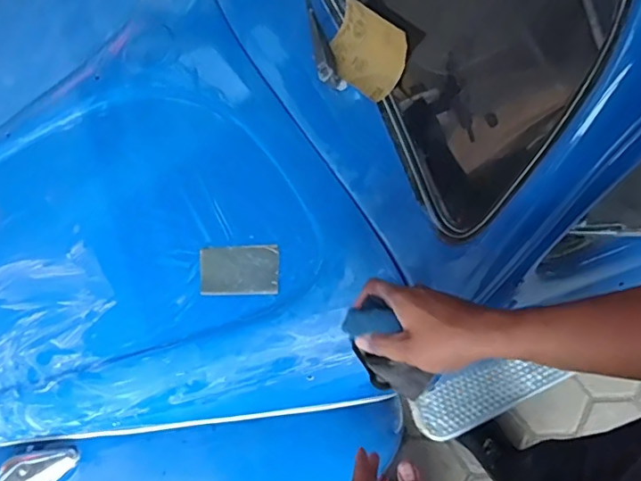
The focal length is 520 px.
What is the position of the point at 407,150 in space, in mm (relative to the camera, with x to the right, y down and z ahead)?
(123, -123, 754)

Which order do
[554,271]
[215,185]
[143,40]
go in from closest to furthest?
[554,271] < [215,185] < [143,40]

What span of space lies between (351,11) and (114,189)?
1.439 ft

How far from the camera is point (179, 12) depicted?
2.938ft

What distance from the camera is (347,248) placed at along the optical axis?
74.8cm

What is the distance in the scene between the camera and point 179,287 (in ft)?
2.553

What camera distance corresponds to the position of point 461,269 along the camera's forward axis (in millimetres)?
724

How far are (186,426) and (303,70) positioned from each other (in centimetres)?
60.0

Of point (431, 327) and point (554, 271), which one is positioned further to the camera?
point (554, 271)

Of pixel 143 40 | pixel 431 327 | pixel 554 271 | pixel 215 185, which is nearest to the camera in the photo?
pixel 431 327

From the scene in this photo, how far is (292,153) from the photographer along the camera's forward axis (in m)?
0.784

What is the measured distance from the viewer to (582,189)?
64.9 centimetres

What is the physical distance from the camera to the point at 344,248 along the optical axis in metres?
0.748

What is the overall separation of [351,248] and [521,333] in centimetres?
31.4

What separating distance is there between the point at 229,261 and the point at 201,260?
40 mm

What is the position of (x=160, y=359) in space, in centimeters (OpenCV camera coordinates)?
(-23.6, 17.8, 76.3)

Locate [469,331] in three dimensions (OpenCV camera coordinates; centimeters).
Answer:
(14.3, 8.8, 49.4)

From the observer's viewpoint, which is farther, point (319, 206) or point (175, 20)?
point (175, 20)

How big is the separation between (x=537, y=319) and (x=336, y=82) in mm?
457

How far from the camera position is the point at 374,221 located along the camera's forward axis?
0.748m

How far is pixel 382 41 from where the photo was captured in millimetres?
741

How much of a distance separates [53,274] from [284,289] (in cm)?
37.0

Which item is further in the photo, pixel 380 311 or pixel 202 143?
pixel 202 143
